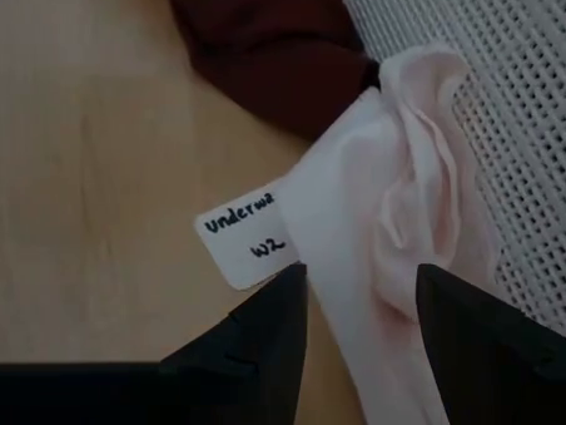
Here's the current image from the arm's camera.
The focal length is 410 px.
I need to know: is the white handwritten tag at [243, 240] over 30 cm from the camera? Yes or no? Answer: No.
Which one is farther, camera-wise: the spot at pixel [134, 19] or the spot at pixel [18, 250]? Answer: spot at pixel [134, 19]
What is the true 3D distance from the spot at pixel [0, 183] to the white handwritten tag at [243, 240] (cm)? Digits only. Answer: 8.7
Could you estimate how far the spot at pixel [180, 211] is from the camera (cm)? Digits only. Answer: 16.4
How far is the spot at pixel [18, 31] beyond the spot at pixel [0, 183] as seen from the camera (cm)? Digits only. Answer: 3.4
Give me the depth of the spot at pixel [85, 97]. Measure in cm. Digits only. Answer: 17.8
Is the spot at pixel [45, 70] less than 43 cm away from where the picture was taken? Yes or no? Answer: Yes.
